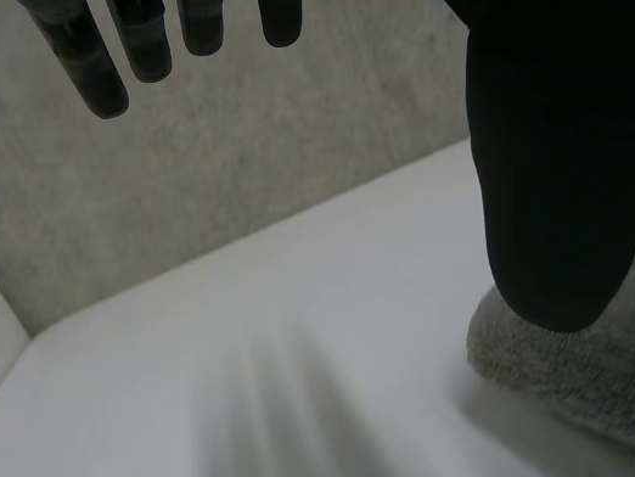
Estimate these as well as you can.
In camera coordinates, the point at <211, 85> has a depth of 600 millimeters.
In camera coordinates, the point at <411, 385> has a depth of 272 millimeters.
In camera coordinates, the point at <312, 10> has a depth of 605 millimeters.
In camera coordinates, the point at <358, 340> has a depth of 332 millimeters.
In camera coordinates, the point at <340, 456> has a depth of 242 millimeters.
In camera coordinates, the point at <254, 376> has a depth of 335 millimeters.
